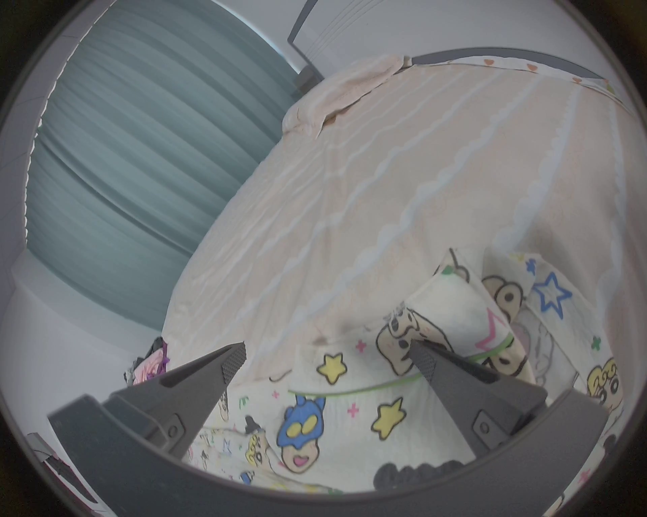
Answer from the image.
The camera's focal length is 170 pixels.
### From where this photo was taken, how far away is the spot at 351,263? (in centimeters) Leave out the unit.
15.7

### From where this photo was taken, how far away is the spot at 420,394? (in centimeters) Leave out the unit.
7.7

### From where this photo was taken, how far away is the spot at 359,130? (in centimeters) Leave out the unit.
28.5

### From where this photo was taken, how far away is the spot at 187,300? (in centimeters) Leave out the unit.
59.7

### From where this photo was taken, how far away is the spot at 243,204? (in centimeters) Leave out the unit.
62.1

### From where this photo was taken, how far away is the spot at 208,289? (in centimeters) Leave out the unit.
42.4

